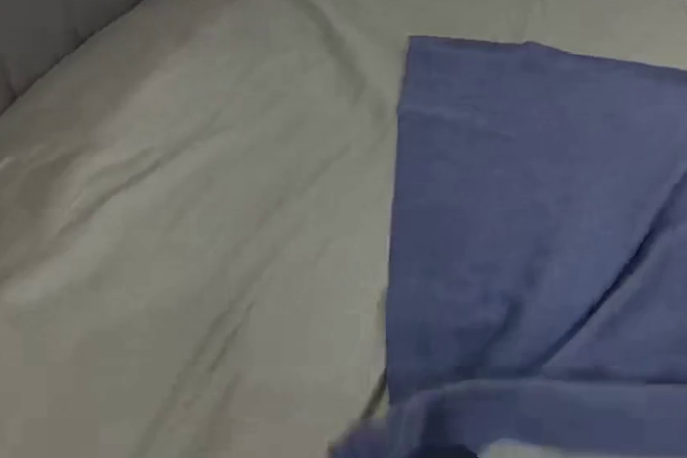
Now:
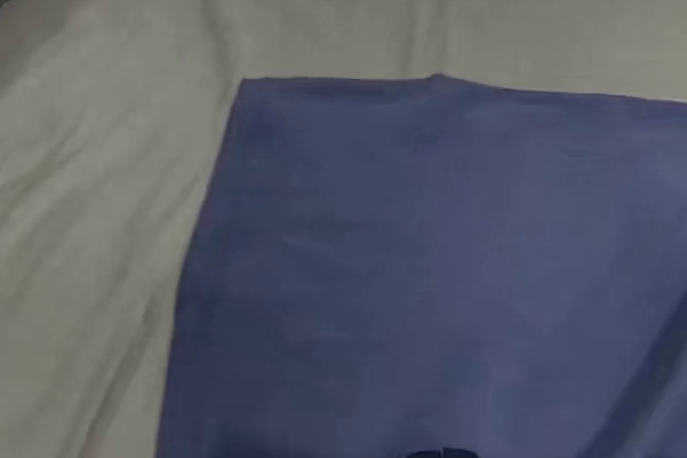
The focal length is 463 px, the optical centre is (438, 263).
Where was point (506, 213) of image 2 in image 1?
[577, 190]
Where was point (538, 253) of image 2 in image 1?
[601, 217]
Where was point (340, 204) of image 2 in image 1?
[455, 174]
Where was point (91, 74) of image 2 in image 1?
[231, 72]
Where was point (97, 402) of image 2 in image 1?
[258, 288]
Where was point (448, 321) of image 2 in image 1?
[538, 252]
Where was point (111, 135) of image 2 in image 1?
[260, 115]
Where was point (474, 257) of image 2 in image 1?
[554, 214]
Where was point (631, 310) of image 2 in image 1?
[671, 260]
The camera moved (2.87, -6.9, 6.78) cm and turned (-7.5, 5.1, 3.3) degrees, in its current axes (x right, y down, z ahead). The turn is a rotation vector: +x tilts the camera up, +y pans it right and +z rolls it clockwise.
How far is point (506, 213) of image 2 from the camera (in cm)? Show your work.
Same point in image 1: (577, 190)
Lens distortion: small
Corrected for the turn = (577, 190) rotated by (7.5, -5.1, -3.3) degrees = (530, 122)
Shift in y = 122 - 213 = -91 px
Pixels from centre = 122 - 263 = -141 px
Depth = (focal length * move down - pixels from centre * move ahead) / shift = (463 * (-6.9) - (-141) * 6.78) / (-91) = (-3194.7 - (-955.98)) / (-91) = -2238.72 / (-91) = 24.6 cm
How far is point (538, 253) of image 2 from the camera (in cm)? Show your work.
Same point in image 1: (601, 217)
Lens distortion: small
Corrected for the turn = (601, 217) rotated by (7.5, -5.1, -3.3) degrees = (554, 149)
Shift in y = 149 - 253 = -104 px
Pixels from centre = 149 - 263 = -114 px
Depth = (focal length * move down - pixels from centre * move ahead) / shift = (463 * (-6.9) - (-114) * 6.78) / (-104) = (-3194.7 - (-772.92)) / (-104) = -2421.78 / (-104) = 23.3 cm
